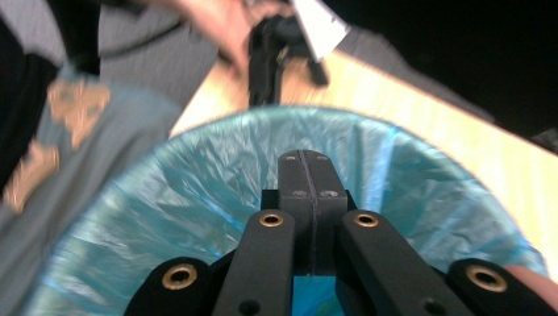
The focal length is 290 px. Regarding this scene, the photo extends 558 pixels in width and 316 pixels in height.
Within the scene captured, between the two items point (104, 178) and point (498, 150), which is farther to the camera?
point (498, 150)

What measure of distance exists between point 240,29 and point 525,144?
496 mm

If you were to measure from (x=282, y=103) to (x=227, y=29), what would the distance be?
117 millimetres

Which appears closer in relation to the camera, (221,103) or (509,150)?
(221,103)

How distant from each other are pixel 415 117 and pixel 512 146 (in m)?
0.179

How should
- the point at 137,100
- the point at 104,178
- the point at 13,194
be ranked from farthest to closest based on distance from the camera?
the point at 137,100
the point at 104,178
the point at 13,194

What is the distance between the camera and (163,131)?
42.6cm

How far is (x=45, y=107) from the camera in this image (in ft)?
1.213

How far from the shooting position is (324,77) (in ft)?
1.339

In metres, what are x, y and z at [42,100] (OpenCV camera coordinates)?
(-0.307, -0.074, 0.370)

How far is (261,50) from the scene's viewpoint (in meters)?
0.334

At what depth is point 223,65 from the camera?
1.324ft

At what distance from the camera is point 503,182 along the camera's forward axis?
1.407 feet

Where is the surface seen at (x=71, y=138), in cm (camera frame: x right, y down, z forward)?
(-26.8, -2.5, 36.9)

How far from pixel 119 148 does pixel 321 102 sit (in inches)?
11.47

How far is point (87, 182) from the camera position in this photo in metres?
0.363

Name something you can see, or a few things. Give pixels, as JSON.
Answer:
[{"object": "blue liner", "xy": [199, 191]}]

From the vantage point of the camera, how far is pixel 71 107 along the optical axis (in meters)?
0.385
